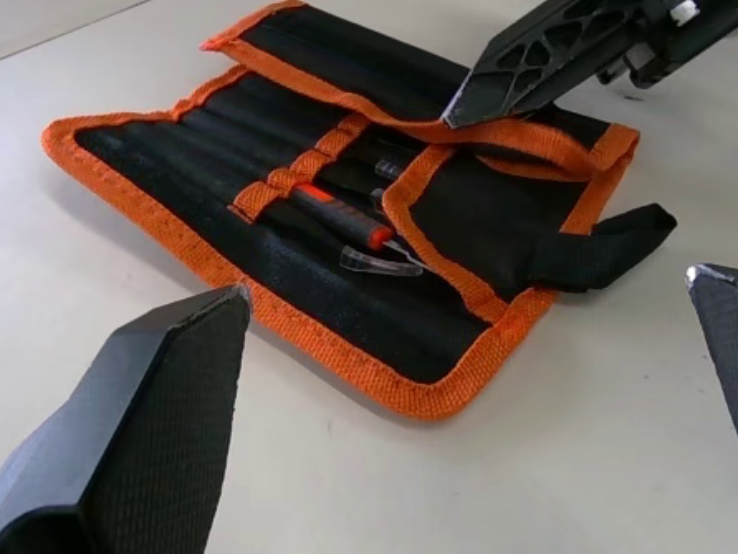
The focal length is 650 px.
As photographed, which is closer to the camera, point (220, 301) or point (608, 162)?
point (220, 301)

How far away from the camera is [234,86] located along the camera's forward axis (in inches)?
10.86

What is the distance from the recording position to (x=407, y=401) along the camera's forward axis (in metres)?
0.180

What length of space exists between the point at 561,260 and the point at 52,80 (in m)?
0.248

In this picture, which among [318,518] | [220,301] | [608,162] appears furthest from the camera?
[608,162]

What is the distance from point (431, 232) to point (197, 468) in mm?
145

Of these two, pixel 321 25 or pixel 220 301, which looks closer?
pixel 220 301

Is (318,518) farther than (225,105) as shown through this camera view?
No

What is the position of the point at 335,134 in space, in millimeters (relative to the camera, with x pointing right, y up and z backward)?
(-13, 54, -248)

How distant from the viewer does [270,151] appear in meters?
0.244

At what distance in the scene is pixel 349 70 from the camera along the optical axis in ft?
0.901

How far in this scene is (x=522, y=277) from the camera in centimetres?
20.4

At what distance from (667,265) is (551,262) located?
5.6 cm

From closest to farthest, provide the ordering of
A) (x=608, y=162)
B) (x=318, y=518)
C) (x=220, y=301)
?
(x=220, y=301) → (x=318, y=518) → (x=608, y=162)

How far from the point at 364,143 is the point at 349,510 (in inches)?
5.24

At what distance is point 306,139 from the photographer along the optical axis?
0.816 feet

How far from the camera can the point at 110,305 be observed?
0.220 meters

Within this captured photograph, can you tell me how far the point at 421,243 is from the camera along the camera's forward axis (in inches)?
8.12

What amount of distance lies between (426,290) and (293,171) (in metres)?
0.068

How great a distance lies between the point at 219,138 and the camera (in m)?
0.250

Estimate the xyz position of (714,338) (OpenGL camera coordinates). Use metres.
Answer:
(0.051, -0.009, -0.095)

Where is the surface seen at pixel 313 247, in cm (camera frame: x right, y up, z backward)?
(-1.8, 1.0, -21.2)

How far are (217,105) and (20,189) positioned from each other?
0.267ft
